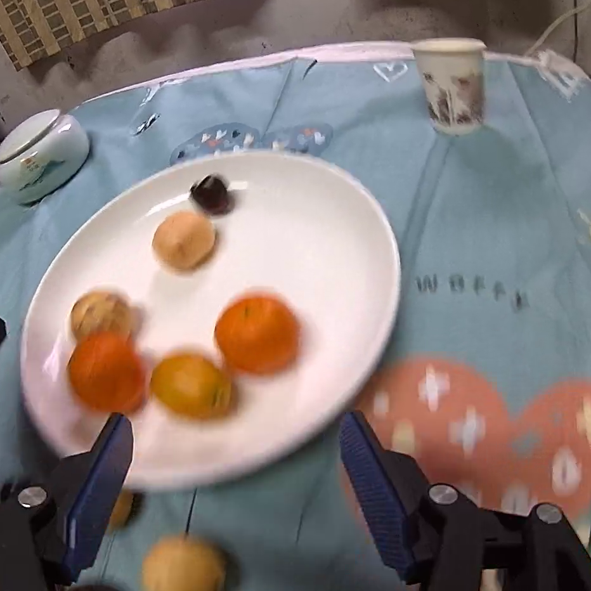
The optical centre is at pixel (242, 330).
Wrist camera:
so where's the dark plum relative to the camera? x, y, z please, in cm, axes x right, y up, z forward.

-2.0, 9.5, 28.4

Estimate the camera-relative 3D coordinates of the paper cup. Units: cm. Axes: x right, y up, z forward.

18.0, 19.5, 24.6

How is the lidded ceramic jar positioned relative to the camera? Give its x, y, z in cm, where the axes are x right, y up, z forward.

-23.8, 19.8, 39.8

